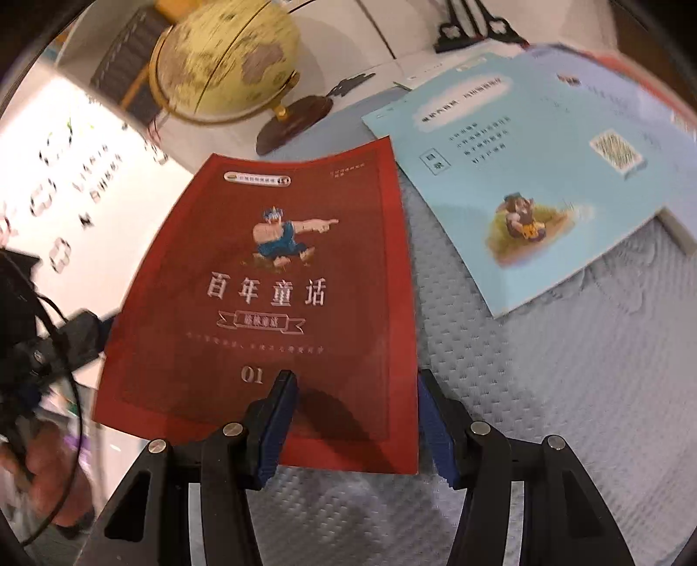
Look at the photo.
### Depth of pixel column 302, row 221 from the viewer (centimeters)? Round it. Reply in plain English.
The estimated depth of pixel column 302, row 221 from the camera is 18 cm.

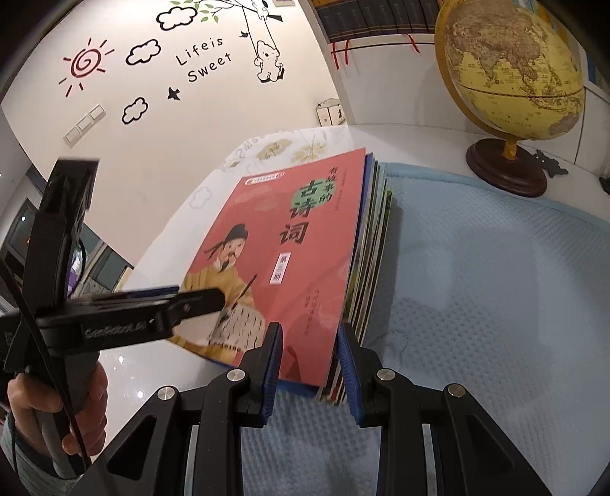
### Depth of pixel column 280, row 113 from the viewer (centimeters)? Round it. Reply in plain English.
The estimated depth of pixel column 280, row 113 from the camera is 166 cm.

